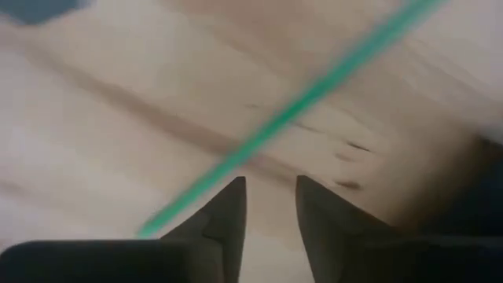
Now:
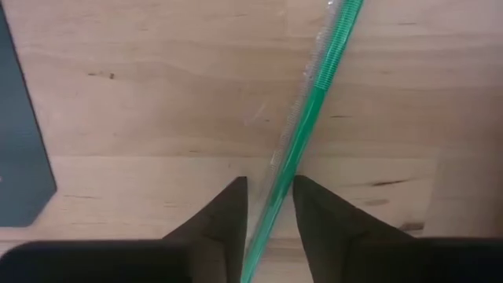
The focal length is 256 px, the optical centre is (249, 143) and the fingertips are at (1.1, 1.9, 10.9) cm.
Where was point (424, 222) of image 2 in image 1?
[366, 185]
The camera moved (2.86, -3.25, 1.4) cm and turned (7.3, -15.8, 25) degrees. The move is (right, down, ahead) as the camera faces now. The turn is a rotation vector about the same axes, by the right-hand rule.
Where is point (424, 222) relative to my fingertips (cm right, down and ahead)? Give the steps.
Match in image 1: (366, 185)
Lens distortion: small
Without the rotation = (366, 185) rotated by (-7.3, 15.8, -25) degrees = (485, 147)
Parallax in y = 147 − 222 = -75 px
Pixels from centre = 147 − 143 = 4 px
Depth = (focal length × move down − pixels from centre × move ahead) / parallax = (256 × (-3.25) − 4 × 1.4) / (-75) = (-832 − 5.6) / (-75) = -837.6 / (-75) = 11.2 cm
Right of the camera = (x − centre x) × depth / focal length = (424 − 249) × 11.2 / 256 = 7.7 cm
Down from the camera = (y − centre y) × depth / focal length = (222 − 143) × 11.2 / 256 = 3.5 cm
Offset = (right, down, depth) − fingertips = (7.7, 3.5, 11.2) − (1.1, 1.9, 10.9) = (6.6, 1.6, 0.3) cm
Would the fingertips close on that exact spot? no
